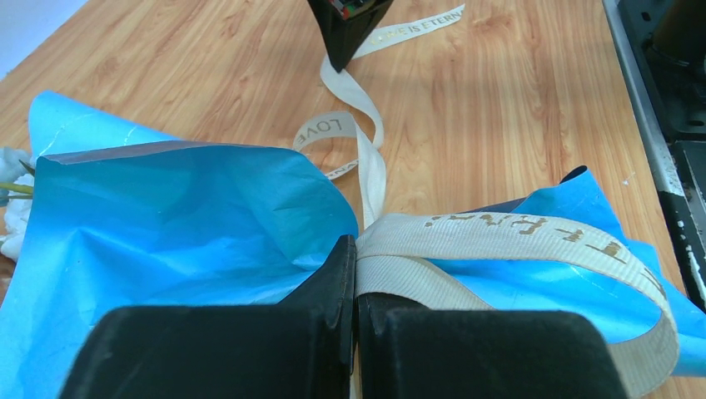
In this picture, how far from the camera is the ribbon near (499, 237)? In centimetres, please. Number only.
10.1
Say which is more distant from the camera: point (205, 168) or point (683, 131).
point (683, 131)
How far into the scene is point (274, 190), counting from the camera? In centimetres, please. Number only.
19.5
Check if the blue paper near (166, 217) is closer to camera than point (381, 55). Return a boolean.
True
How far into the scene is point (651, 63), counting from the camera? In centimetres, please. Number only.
31.4
